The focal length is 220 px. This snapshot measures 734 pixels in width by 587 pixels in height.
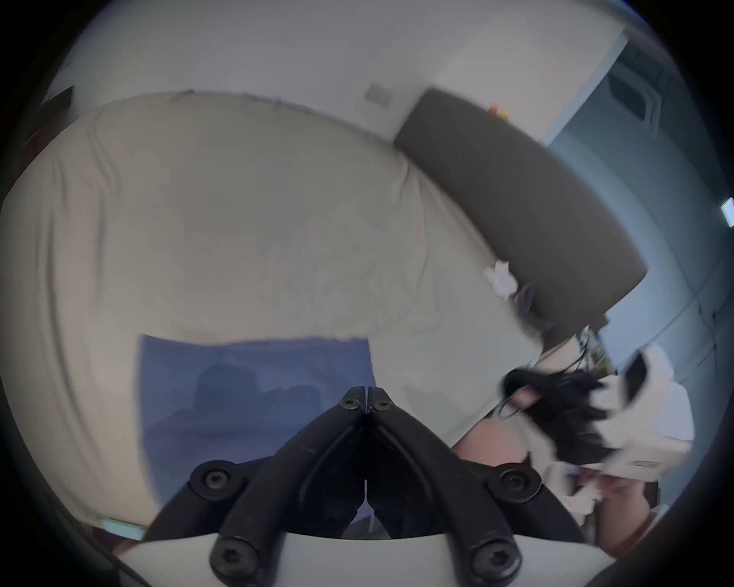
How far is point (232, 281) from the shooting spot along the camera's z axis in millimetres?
223

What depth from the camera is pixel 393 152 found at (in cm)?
106.4

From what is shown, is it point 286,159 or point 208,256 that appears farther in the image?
point 286,159

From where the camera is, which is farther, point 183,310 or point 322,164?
point 322,164

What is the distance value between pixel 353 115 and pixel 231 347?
142.3 cm

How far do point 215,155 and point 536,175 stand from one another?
1.021 metres

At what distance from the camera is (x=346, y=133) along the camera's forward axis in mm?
872

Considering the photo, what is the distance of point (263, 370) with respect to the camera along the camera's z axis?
0.625 ft

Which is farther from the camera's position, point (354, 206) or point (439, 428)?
point (354, 206)

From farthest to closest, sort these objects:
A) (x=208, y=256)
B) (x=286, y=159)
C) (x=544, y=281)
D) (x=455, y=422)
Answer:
(x=544, y=281)
(x=286, y=159)
(x=455, y=422)
(x=208, y=256)

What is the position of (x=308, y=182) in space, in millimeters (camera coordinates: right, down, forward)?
(-129, -246, 424)

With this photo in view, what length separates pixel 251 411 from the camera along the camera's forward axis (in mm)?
160

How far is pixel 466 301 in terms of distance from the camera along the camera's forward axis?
1.548 ft

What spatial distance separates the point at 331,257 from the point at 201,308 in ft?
0.656

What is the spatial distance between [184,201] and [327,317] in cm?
28.9

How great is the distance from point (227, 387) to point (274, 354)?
60 millimetres

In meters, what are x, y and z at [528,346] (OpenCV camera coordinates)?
(0.510, 0.165, 0.554)

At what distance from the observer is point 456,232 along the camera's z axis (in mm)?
716

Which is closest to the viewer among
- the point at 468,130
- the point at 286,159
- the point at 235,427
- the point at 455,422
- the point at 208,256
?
the point at 235,427

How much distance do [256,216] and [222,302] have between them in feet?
0.521

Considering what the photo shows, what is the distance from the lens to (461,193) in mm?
883

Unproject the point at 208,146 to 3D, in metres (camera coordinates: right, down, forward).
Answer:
(-0.360, -0.334, 0.329)

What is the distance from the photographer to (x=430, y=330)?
349mm
